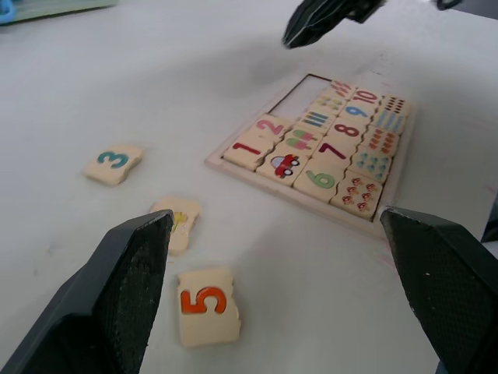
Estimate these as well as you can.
Query: Determine the physical width of the tile at pixel (208,311). I need it in centimeters. Number only.
Result: 2.6
Query: How far off is the puzzle board at pixel (325,148) from whoever took this picture, in centimeters? Number only.
Result: 24.3
Query: What's the 3D distance the puzzle board at pixel (325,148) to the tile at pixel (208,311), in centimeters? Number only.
Result: 15.7
